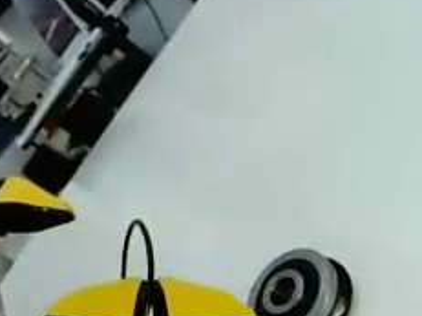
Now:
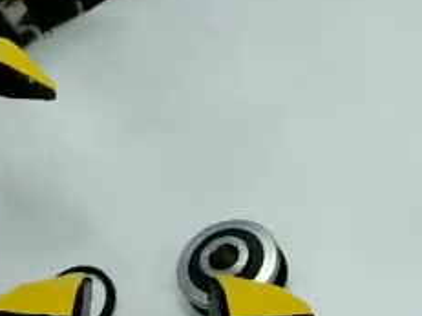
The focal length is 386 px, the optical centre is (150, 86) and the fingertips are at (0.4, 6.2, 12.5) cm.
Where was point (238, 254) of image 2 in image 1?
[294, 286]
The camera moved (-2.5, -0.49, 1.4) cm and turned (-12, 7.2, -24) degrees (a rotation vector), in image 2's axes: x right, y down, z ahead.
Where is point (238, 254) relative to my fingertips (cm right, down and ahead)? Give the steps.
Match in image 1: (294, 286)
Lens distortion: large, but it mostly cancels out here
Without the rotation = (294, 286) rotated by (12, -7.2, 24) degrees = (165, 217)
Shift in x = 165 - 238 = -73 px
Pixels from centre = 165 - 150 = 15 px
Depth = (focal length × move right - pixels from centre × move ahead) / shift = (386 × (-2.5) - 15 × 1.4) / (-73) = (-965 - 21) / (-73) = -986 / (-73) = 13.5 cm
Right of the camera ≈ 3.4 cm
Down from the camera ≈ 6.4 cm
From the fingertips = (right, down, depth) - fingertips = (3.4, 6.4, 13.5) - (0.4, 6.2, 12.5) = (3.0, 0.2, 1.0) cm
Between the fingers? maybe
